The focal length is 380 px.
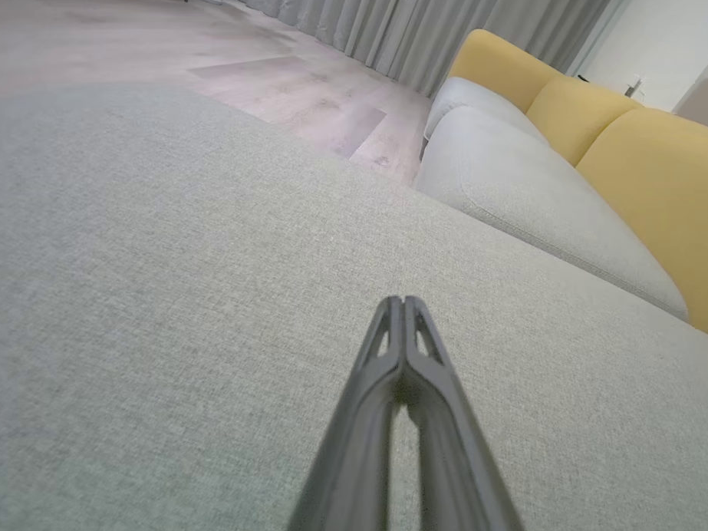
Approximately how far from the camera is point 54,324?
168mm

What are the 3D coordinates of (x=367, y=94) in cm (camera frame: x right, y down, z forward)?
(9.4, -110.3, 245.3)

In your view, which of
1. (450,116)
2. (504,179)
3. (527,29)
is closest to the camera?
(504,179)

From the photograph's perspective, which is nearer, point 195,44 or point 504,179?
point 504,179

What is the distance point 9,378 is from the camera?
5.84 inches

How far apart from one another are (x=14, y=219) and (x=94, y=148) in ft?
0.300

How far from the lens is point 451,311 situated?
0.257 meters

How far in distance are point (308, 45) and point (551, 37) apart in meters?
1.971

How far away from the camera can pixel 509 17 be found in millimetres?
2935

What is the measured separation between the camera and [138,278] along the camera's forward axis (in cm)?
19.8

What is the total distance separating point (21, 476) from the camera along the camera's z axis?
5.06 inches

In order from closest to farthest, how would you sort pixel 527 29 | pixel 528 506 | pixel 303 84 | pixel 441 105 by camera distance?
pixel 528 506
pixel 441 105
pixel 303 84
pixel 527 29

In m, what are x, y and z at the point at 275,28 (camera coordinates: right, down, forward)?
(-0.589, -1.813, 2.965)

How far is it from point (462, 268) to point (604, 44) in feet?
10.382

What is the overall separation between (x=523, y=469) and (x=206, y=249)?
21.4 centimetres

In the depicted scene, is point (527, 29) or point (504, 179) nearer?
point (504, 179)

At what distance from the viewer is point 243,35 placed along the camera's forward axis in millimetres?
2368

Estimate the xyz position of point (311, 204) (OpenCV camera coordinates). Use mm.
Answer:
(-33, -49, 307)

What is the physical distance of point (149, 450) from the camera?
145 millimetres

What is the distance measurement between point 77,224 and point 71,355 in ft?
0.277

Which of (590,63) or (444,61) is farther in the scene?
(444,61)

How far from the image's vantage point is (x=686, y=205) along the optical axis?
2.686 feet

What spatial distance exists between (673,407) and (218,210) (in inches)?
14.70
